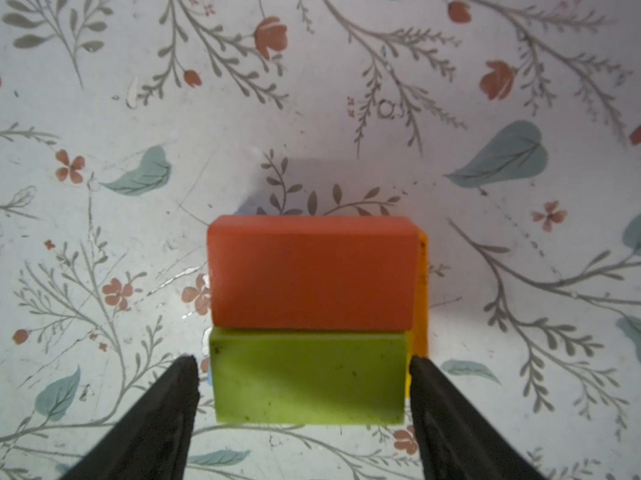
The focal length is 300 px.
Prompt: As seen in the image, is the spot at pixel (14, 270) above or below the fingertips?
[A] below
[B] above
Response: B

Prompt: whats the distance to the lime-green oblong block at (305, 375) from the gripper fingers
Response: 0.3 centimeters

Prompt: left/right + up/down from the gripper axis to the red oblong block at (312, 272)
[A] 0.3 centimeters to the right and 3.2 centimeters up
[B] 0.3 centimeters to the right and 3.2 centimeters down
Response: A

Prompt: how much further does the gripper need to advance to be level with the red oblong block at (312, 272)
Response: 0.7 centimeters

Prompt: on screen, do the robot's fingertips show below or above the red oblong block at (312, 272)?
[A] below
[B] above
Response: A

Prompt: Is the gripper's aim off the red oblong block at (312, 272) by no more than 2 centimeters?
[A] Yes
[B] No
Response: B

